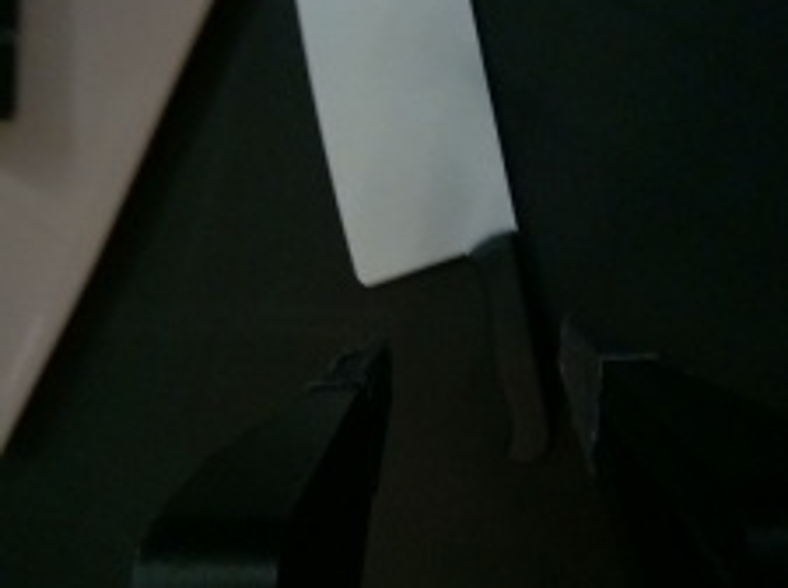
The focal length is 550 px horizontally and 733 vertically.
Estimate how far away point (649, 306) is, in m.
0.148
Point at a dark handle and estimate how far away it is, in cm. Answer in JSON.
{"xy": [516, 369], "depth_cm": 15.5}
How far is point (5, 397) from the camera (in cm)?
19.2
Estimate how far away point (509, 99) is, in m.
0.147
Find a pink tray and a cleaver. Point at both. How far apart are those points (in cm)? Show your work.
Pink tray: pixel (89, 176), depth ≈ 17.0 cm
Cleaver: pixel (394, 54), depth ≈ 14.5 cm
Offset in the image plane ≈ 10.0 cm
Depth offset = 17.0 - 14.5 = 2.5 cm
Total distance = √(offset in the image plane² + depth offset²) = √(10.0² + 2.5²) = 10.3 cm
